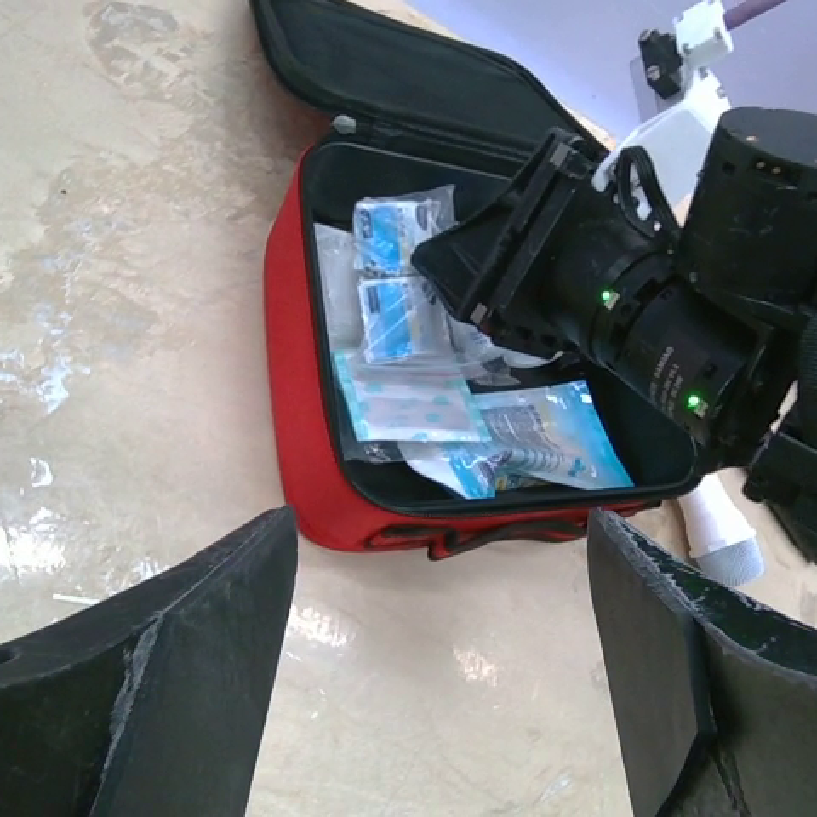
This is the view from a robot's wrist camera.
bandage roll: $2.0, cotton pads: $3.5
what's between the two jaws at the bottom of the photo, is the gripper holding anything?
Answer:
nothing, it's open and empty
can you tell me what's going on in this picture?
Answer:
a black robot arm is reaching into an open red case with a black lining, which has blue and white plastic-wrapped packets inside.
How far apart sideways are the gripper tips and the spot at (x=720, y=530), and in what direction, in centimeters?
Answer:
right: 18.5 cm
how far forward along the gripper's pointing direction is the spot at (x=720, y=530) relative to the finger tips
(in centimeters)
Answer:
17.4 cm
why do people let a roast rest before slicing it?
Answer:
resting helps the meat hold on to its juices so it stays moist when you cut it.
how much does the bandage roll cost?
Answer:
$2.0
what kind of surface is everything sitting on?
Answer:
a shiny, worn beige surface
